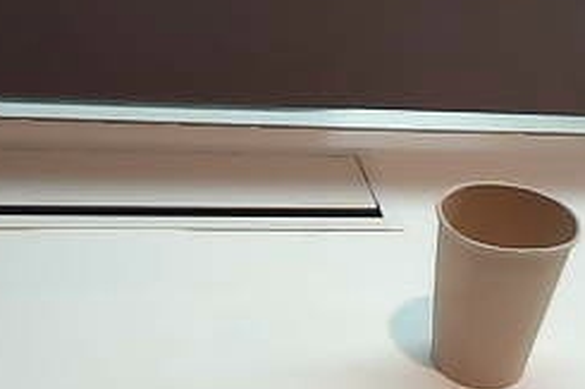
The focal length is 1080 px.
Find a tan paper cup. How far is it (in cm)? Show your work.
Position in the image: (497, 280)
Opposite edges: (498, 386), (509, 183)
Span in the image = √((509 - 498)² + (386 - 183)²) = 203 px
True span ≈ 10.9 cm
Depth = focal length · true span / span in the image = 1080 · 10.9 / 203 = 58.0 cm
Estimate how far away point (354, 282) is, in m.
0.651
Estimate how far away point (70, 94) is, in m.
0.765
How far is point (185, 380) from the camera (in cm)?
55.0
